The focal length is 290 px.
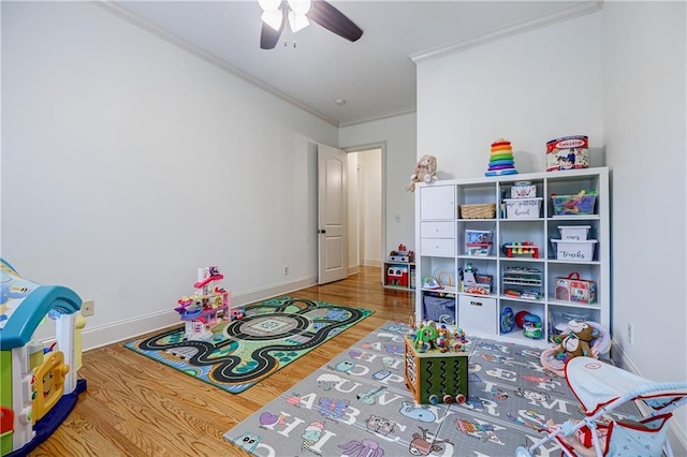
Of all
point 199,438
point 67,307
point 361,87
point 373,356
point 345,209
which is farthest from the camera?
point 345,209

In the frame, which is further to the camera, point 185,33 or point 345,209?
point 345,209

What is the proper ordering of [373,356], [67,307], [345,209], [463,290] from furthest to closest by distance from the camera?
[345,209]
[463,290]
[373,356]
[67,307]

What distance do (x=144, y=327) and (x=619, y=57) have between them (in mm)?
4063

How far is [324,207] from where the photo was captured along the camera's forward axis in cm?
447

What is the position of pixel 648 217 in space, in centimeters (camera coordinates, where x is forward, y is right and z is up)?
(144, 153, 6)

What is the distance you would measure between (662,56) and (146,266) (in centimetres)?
355

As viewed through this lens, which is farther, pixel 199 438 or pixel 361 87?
pixel 361 87

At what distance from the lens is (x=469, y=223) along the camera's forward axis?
2.68m

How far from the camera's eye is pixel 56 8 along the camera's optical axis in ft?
6.57

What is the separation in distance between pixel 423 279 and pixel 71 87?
3.17 metres

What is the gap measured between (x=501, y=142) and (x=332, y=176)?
2716 millimetres

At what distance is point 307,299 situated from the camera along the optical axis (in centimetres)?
355

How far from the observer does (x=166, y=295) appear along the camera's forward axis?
2646 millimetres

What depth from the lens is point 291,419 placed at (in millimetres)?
1373

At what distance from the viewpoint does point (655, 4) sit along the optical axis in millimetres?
1354

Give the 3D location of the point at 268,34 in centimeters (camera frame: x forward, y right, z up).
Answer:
(210, -55, 142)

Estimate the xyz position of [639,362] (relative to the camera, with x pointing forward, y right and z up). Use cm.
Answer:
(152, 157, -71)

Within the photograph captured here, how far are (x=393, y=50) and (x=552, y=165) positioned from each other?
6.06 ft

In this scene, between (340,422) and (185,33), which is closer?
(340,422)

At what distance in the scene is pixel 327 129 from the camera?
4770 millimetres

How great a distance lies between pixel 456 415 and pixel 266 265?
2.76 meters

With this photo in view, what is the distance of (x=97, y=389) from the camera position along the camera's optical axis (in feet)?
5.37
